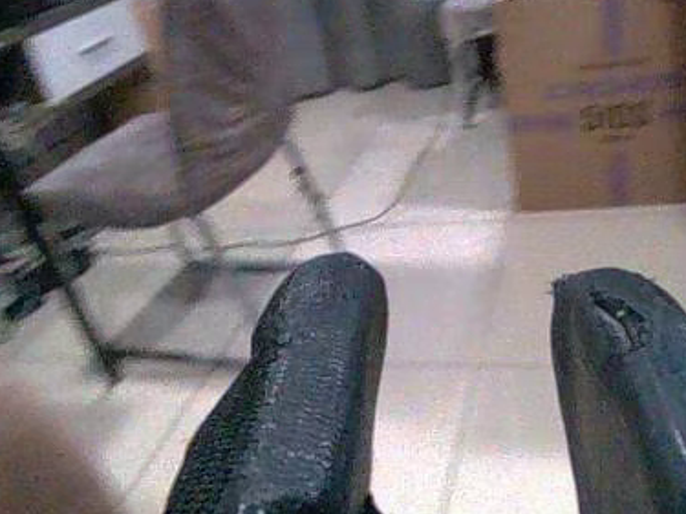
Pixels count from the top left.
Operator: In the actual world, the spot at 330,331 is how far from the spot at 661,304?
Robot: ~3.6 centimetres
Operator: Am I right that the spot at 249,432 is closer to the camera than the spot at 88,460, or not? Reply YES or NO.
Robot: YES
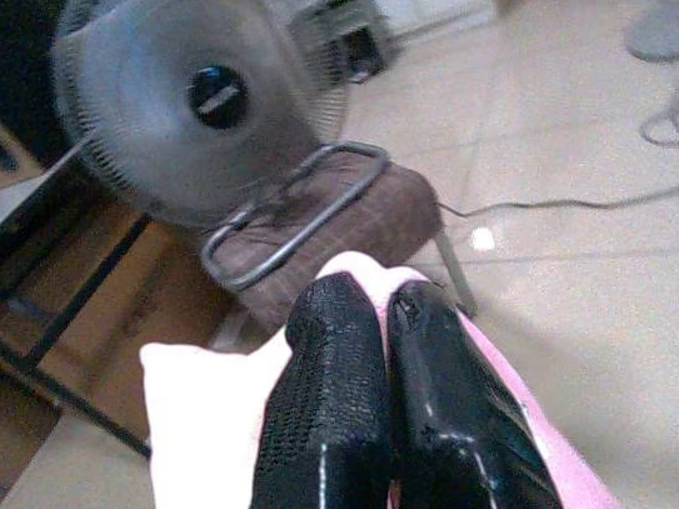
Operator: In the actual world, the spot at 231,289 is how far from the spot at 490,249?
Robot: ~67.4 centimetres
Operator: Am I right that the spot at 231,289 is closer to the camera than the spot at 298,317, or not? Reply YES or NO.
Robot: NO
